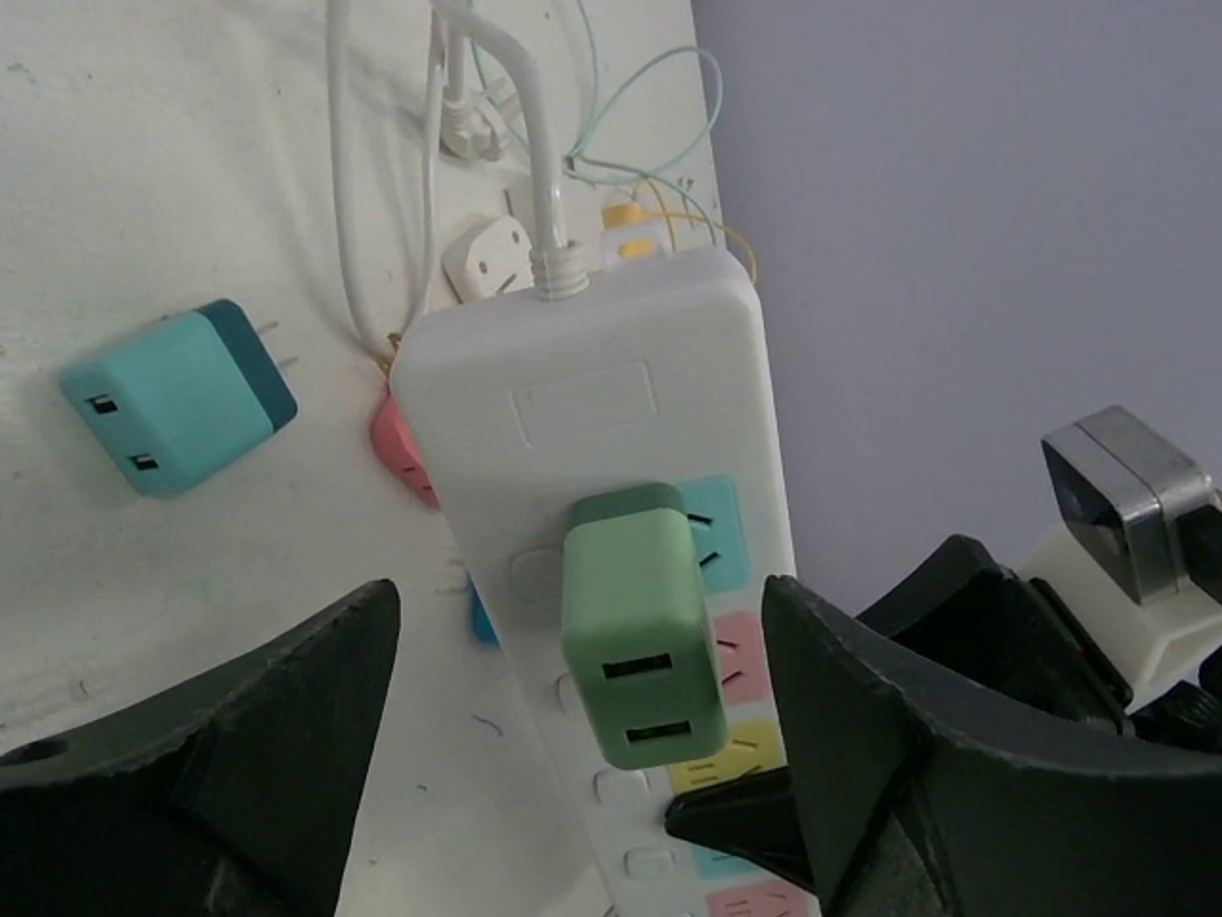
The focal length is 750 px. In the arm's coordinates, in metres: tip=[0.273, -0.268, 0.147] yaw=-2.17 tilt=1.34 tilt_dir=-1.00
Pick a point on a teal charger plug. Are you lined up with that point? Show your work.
Teal charger plug: at (184, 396)
Going straight down, the gripper lands at: (582, 587)
Gap right in the image: about -0.022 m
Gap up in the image: about 0.055 m
Image right, in the arm's axes = (cos(yaw), sin(yaw)) = (cos(-2.17), sin(-2.17)) = (-0.564, -0.826)
Image up, in the arm's axes = (-sin(yaw), cos(yaw)) = (0.826, -0.564)
Move = gap right * image right + gap up * image up = -0.022 * (-0.564, -0.826) + 0.055 * (0.826, -0.564) = (0.058, -0.013) m
New position = tip + move = (0.273, -0.268) + (0.058, -0.013) = (0.331, -0.281) m
Distance to move = sqrt(0.058^2 + (-0.013)^2) = 0.059 m
Lined up (within 0.02 m)? 0.059 >= 0.02, so no
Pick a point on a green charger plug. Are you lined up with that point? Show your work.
Green charger plug: at (638, 635)
Going straight down, the gripper lands at: (582, 587)
Gap right in the image: about -0.008 m, ignoring height (the point only appears right of the landing spot because of the viewpoint)
Gap up in the image: about -0.009 m
Image right, in the arm's axes = (cos(yaw), sin(yaw)) = (cos(-2.17), sin(-2.17)) = (-0.564, -0.826)
Image up, in the arm's axes = (-sin(yaw), cos(yaw)) = (0.826, -0.564)
Move = gap right * image right + gap up * image up = -0.008 * (-0.564, -0.826) + (-0.009) * (0.826, -0.564) = (-0.003, 0.012) m
New position = tip + move = (0.273, -0.268) + (-0.003, 0.012) = (0.270, -0.256) m
Distance to move = sqrt((-0.003)^2 + 0.012^2) = 0.012 m
Lined up (within 0.02 m)? 0.012 < 0.02, so yes
